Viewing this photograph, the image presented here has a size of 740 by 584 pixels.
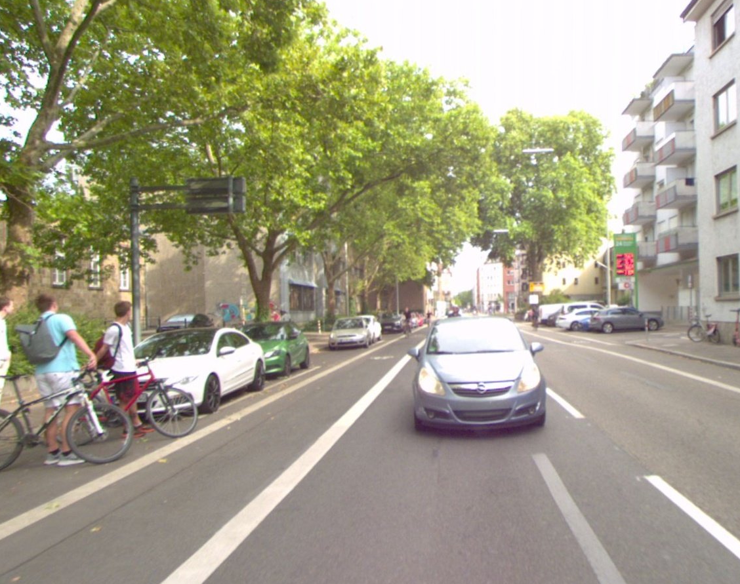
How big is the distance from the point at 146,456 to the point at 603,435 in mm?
5802

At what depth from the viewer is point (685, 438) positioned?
274 inches

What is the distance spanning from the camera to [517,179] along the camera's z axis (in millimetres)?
74316

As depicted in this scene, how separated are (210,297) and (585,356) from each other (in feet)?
117

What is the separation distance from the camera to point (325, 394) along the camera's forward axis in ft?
41.5

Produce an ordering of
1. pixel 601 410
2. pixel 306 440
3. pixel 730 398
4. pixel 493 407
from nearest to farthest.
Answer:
pixel 493 407 < pixel 306 440 < pixel 601 410 < pixel 730 398

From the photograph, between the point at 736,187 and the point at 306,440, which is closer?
the point at 306,440

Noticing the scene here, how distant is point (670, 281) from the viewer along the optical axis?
146ft

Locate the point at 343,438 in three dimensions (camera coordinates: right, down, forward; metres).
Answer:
(-0.28, 1.97, 8.07)

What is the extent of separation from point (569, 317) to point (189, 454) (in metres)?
33.1

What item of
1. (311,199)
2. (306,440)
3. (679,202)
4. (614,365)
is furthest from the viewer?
(679,202)

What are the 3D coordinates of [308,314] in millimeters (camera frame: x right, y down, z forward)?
(-4789, 1969, 53061)

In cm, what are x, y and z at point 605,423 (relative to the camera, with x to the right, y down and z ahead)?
(341, 188, 808)

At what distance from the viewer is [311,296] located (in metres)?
53.7

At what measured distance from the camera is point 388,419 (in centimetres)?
935

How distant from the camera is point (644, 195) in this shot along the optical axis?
42.9 m

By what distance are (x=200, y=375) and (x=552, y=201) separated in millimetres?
64276

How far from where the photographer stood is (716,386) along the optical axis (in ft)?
37.6

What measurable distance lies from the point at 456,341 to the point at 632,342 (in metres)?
18.7

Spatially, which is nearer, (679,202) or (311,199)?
(311,199)

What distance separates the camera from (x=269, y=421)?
9.83 meters

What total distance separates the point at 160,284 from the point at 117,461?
4443cm

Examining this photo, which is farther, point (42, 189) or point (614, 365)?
point (614, 365)
